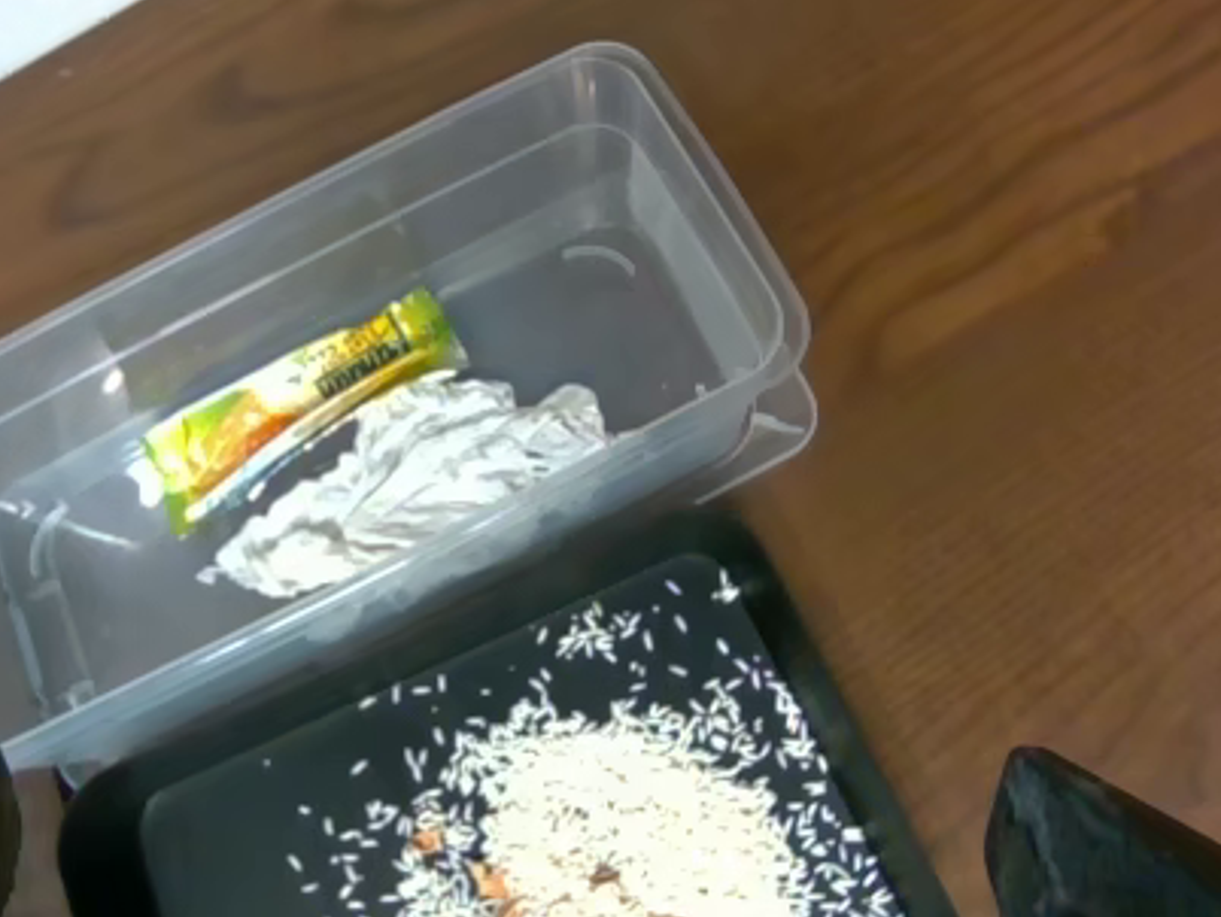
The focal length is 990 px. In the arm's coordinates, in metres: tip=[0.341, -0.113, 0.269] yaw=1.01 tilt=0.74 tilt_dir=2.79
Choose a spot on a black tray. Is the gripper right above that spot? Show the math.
Black tray: pixel (183, 888)
Where the gripper would land: (633, 786)
Offset right in the image ~ -0.169 m
Offset up in the image ~ -0.039 m
Image right, in the arm's axes = (cos(yaw), sin(yaw)) = (cos(1.01), sin(1.01)) = (0.532, 0.847)
Image up, in the arm's axes = (-sin(yaw), cos(yaw)) = (-0.847, 0.532)
Move = offset right * image right + offset up * image up = -0.169 * (0.532, 0.847) + (-0.039) * (-0.847, 0.532) = (-0.057, -0.164) m
Goal = tip + move = (0.341, -0.113) + (-0.057, -0.164) = (0.284, -0.277) m
Distance to move = sqrt((-0.057)**2 + (-0.164)**2) = 0.174 m
Lined up (within 0.02 m)? 0.174 >= 0.02, so no
